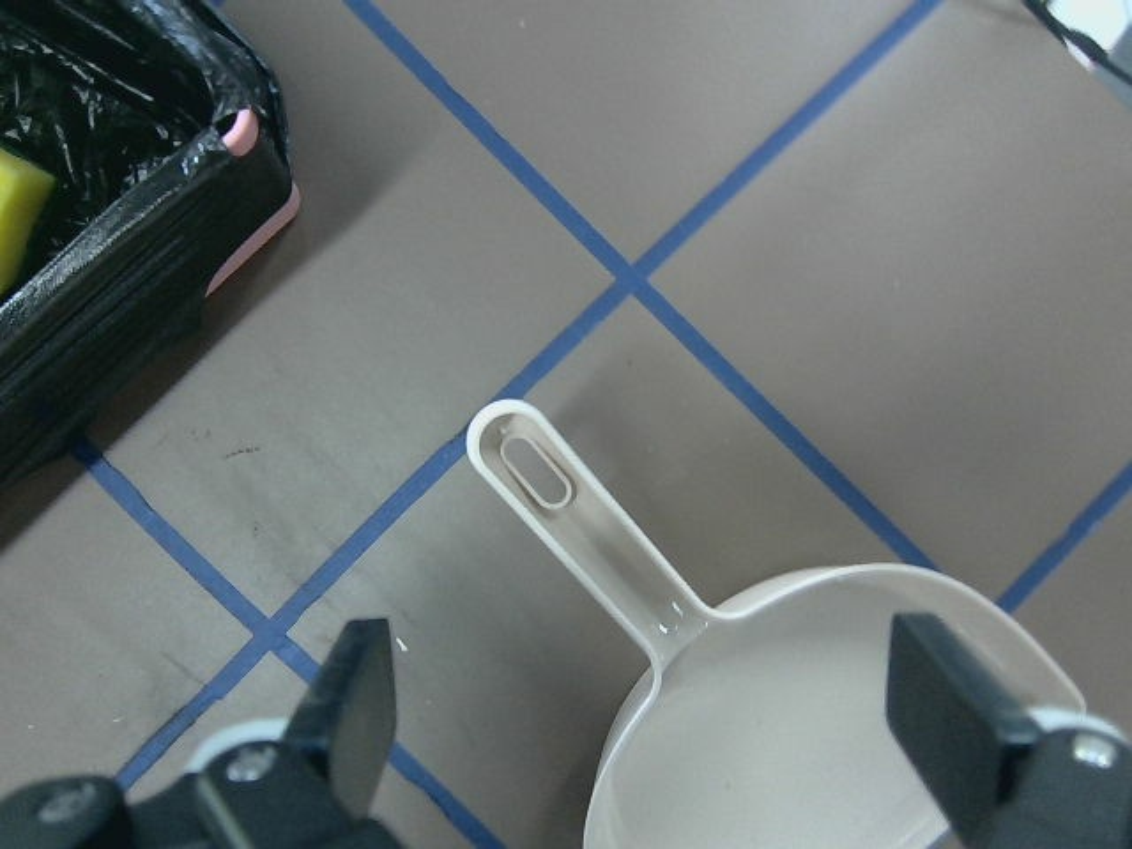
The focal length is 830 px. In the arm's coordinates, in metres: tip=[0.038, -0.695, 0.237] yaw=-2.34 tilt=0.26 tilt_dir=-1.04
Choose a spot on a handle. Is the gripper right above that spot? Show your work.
Handle: at (517, 450)
Where the gripper would land: (582, 526)
Error right in the image ≈ -0.030 m
Error up in the image ≈ 0.037 m
Image right, in the arm's axes = (cos(yaw), sin(yaw)) = (cos(-2.34), sin(-2.34)) = (-0.696, -0.718)
Image up, in the arm's axes = (-sin(yaw), cos(yaw)) = (0.718, -0.696)
Move = error right × image right + error up × image up = -0.030 × (-0.696, -0.718) + 0.037 × (0.718, -0.696) = (0.047, -0.004) m
Goal = tip + move = (0.038, -0.695) + (0.047, -0.004) = (0.085, -0.699) m
Distance to move = √(0.047² + (-0.004)²) = 0.047 m
Lined up (within 0.02 m)? 0.047 ≥ 0.02, so no
